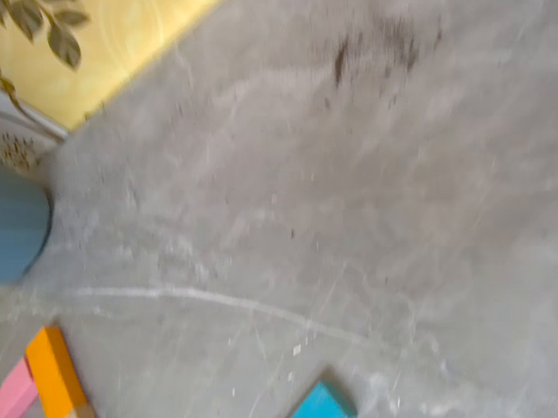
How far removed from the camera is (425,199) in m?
0.253

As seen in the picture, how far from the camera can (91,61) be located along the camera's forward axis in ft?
1.671

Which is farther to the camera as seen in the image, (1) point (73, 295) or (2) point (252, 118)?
(1) point (73, 295)

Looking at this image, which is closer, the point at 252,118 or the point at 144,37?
the point at 252,118

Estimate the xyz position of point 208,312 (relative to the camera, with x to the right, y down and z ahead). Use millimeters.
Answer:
(-53, 78, 328)

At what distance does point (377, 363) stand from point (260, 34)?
0.306 meters

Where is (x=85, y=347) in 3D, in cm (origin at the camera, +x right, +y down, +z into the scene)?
(-16.9, 12.0, 39.5)

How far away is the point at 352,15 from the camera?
0.348 m

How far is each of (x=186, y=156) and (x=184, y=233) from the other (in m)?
0.073

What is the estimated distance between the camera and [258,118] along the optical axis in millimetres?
370

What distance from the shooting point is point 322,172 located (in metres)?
0.311

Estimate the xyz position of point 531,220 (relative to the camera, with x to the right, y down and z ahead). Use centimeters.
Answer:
(15.0, 0.5, 20.9)

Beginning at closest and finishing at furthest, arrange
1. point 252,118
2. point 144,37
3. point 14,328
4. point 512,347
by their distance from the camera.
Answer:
1. point 512,347
2. point 252,118
3. point 14,328
4. point 144,37

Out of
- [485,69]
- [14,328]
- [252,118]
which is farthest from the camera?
[14,328]

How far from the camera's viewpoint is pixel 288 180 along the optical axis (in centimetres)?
32.6

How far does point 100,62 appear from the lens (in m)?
0.513

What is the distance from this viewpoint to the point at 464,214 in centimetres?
23.4

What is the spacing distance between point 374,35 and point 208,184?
0.603ft

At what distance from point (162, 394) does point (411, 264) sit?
0.721 ft

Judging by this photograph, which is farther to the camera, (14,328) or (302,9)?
(14,328)

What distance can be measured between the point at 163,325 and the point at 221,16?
0.953ft

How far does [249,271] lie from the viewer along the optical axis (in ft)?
1.044

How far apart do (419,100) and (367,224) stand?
93mm
